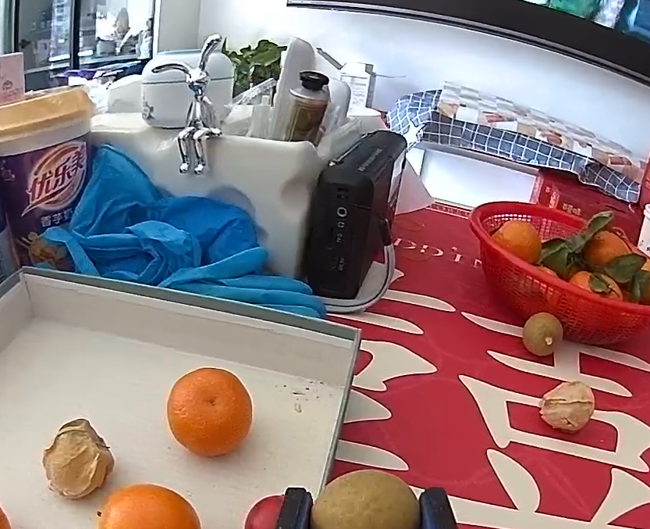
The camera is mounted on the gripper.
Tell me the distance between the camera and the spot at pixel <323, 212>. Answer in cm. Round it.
~28 centimeters
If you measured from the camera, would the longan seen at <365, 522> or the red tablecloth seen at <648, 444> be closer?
the longan
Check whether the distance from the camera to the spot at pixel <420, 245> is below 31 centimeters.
no
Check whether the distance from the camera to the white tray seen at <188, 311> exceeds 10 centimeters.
yes
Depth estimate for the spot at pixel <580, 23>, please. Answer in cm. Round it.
~141 centimeters
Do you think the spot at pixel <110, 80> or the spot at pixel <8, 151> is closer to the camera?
the spot at pixel <8, 151>
